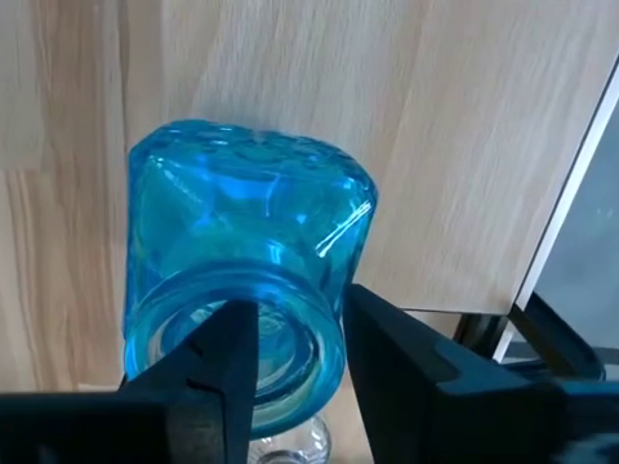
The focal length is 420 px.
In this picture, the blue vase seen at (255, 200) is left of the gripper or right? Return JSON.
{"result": "left"}
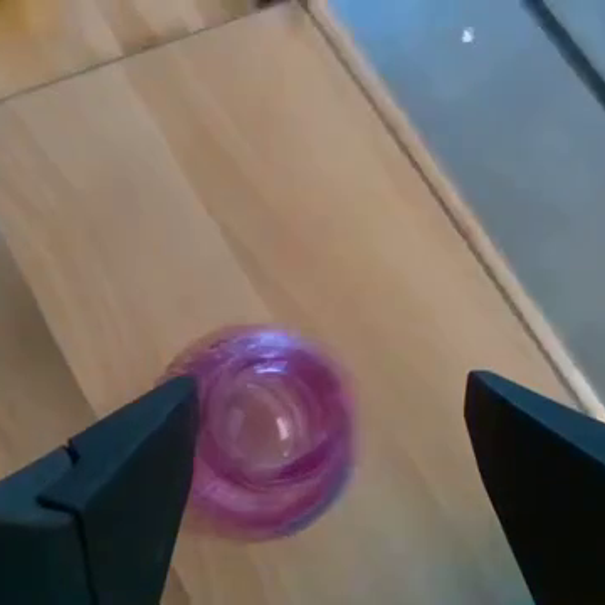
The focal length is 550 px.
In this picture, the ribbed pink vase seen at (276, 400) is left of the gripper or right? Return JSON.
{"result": "left"}
